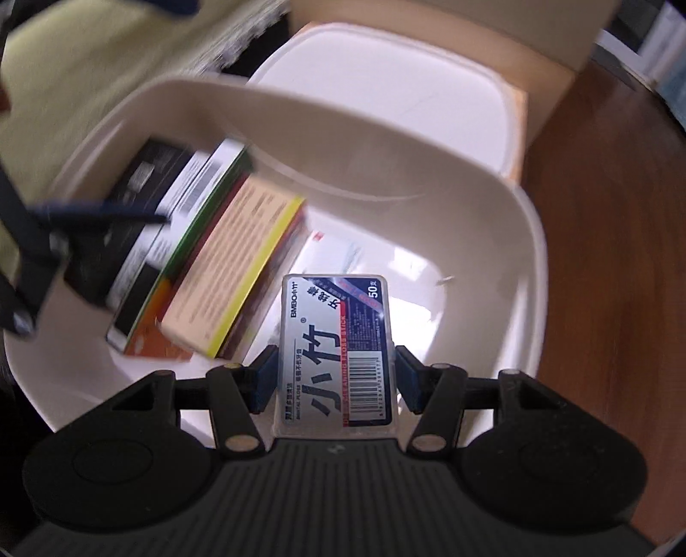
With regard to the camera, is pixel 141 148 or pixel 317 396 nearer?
pixel 317 396

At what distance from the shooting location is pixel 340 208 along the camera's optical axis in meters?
0.244

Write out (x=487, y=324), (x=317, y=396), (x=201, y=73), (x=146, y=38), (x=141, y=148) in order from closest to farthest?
(x=317, y=396)
(x=487, y=324)
(x=141, y=148)
(x=146, y=38)
(x=201, y=73)

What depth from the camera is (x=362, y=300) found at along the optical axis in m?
0.130

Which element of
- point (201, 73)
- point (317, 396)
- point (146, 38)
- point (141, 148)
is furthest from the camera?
point (201, 73)

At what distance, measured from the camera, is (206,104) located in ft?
0.611

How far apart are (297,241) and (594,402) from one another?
0.840 m

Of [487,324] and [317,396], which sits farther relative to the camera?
[487,324]

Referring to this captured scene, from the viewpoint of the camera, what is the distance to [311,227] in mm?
252

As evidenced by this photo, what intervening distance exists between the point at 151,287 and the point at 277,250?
7.3cm

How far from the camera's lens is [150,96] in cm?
17.2

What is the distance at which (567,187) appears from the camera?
768mm

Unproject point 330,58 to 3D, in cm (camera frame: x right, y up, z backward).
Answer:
(-0.6, 27.0, -33.2)

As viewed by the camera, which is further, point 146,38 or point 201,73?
point 201,73

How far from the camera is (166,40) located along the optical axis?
0.321 m

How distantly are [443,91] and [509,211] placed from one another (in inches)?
10.11

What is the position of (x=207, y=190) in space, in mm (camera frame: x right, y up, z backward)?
(-73, 49, -169)

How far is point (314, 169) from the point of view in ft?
0.710

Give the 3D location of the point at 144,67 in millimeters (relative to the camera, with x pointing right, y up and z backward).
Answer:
(-267, 292, -317)

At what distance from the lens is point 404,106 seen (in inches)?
12.13

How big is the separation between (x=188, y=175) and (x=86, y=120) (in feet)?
0.839

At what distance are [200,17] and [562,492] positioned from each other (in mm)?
606

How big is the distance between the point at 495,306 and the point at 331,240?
0.397 feet
